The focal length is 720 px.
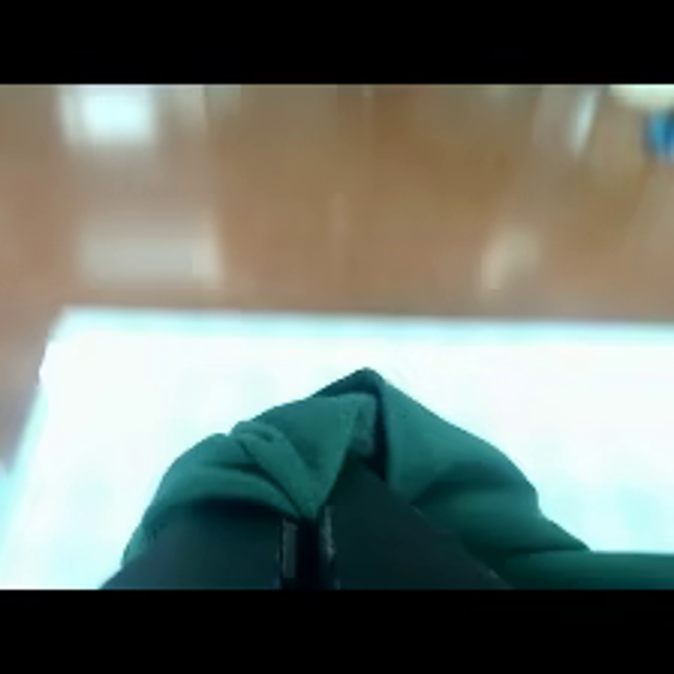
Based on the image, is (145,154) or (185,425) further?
(145,154)

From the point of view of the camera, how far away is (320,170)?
101.2 centimetres

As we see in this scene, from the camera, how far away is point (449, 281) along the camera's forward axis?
88.0 centimetres

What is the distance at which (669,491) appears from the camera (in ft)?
2.332

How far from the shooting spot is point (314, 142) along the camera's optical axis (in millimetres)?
1053

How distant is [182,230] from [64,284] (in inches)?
6.41

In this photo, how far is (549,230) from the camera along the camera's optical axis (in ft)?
3.096

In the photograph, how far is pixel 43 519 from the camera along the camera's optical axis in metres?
0.655

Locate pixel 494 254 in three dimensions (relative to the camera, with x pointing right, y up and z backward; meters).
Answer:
(0.228, 0.119, -0.912)

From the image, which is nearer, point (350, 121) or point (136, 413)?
point (136, 413)

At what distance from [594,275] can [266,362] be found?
0.425m

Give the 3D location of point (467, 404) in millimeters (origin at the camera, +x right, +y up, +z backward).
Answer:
(163, -60, -769)

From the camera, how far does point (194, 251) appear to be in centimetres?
90.0

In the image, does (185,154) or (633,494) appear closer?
(633,494)

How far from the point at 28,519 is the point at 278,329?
0.327 metres

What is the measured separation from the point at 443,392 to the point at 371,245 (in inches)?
9.27

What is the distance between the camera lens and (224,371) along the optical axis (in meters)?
0.778

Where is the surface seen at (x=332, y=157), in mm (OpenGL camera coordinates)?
(26, 273, -1032)

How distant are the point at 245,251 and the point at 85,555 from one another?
42.0 centimetres

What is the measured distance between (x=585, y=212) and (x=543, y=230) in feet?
0.245

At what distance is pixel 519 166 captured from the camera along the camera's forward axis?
1.028 metres
